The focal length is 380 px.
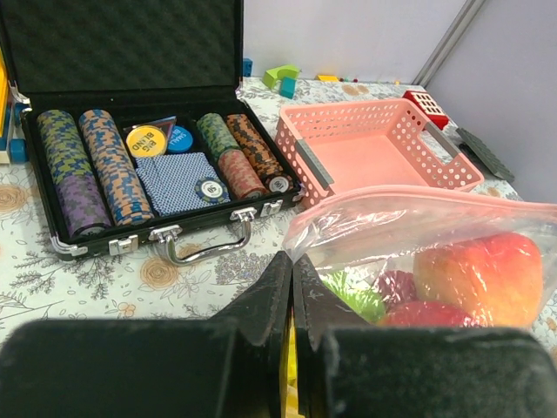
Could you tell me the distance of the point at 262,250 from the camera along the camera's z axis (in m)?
0.47

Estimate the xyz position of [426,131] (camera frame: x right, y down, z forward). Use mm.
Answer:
(319, -166, 792)

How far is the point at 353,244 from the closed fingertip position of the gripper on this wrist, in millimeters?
44

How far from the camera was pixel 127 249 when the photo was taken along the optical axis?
1.283ft

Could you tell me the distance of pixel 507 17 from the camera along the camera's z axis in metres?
0.77

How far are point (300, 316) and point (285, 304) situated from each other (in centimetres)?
1.1

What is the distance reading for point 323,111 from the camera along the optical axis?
582 millimetres

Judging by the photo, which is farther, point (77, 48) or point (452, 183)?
point (452, 183)

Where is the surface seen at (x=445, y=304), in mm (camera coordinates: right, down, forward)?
(98, 56, 214)

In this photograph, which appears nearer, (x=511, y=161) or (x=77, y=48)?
(x=77, y=48)

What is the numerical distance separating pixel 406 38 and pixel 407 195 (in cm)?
77.1

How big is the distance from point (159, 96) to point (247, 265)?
273 mm

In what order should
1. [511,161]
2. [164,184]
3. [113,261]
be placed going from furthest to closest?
1. [511,161]
2. [164,184]
3. [113,261]

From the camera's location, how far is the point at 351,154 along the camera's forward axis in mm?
653

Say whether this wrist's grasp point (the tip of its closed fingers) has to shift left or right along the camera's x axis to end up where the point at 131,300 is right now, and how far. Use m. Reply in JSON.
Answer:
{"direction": "left", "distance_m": 0.153}

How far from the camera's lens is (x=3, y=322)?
1.114 ft

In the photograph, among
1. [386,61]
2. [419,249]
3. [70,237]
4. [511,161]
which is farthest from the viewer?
[386,61]

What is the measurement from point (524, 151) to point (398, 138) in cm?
31.0

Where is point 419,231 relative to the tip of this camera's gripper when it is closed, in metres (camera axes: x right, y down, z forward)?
(0.074, -0.008, 0.057)

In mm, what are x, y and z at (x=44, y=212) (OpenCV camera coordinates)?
(-254, 4, 417)

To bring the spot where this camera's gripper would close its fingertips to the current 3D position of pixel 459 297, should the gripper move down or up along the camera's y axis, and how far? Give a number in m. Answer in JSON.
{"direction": "down", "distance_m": 0.032}

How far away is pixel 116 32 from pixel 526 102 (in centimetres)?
77.6

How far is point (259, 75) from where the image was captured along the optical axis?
0.73 meters

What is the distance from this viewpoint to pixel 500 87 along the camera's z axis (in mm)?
800

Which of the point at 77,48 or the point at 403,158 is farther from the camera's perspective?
the point at 403,158

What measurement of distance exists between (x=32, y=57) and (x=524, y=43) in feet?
2.83

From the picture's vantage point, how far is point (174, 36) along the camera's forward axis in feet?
1.72
